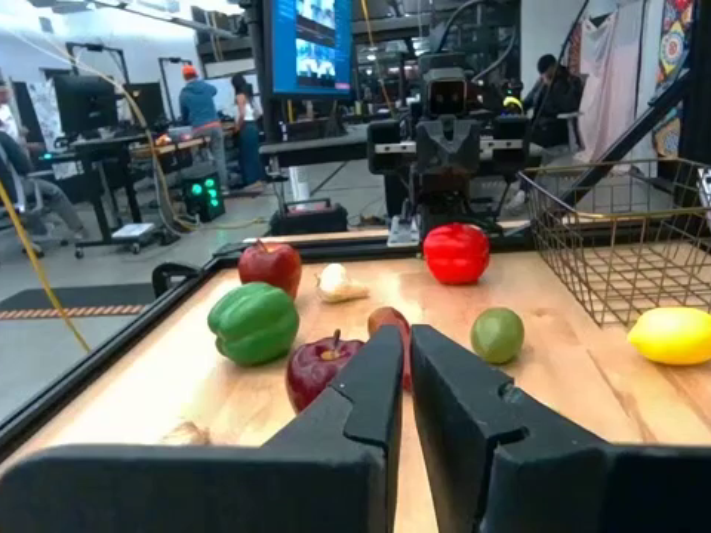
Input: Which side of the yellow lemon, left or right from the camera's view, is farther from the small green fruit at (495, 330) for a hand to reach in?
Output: Right
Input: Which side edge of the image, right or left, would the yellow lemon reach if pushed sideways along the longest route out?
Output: Left
